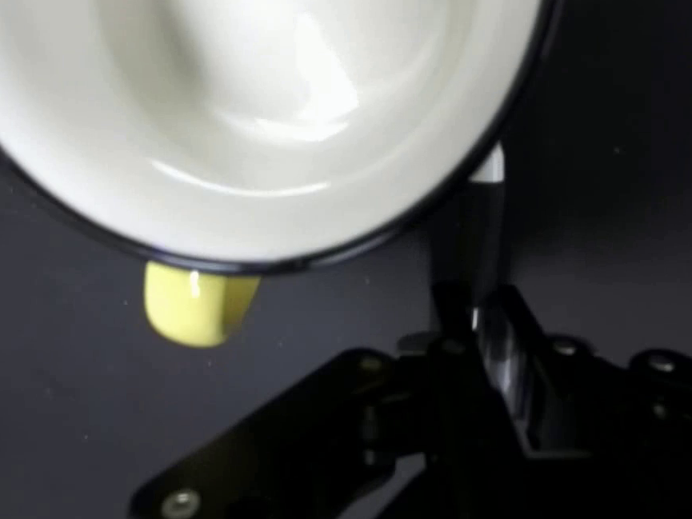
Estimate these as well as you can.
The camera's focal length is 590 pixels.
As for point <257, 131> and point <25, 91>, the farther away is point <257, 131>.
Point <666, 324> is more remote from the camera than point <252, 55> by 2.8 cm.
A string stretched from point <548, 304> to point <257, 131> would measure 10.7 cm.
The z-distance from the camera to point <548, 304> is 19.0 cm.
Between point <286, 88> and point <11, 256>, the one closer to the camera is point <286, 88>.
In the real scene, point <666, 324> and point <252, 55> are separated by 15.5 cm, point to point.
